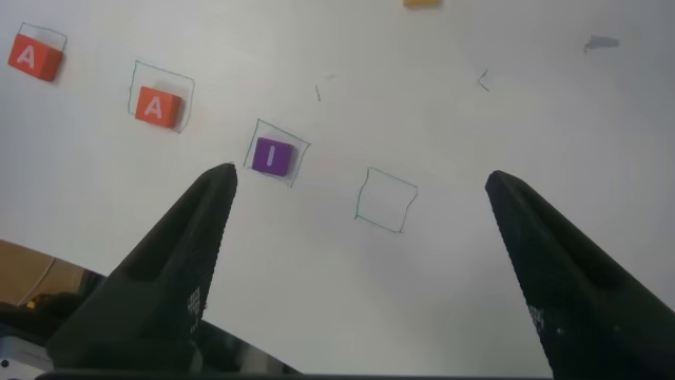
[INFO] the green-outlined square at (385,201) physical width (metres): 0.049
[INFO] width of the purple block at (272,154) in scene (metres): 0.033
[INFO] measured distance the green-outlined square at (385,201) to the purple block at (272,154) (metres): 0.112
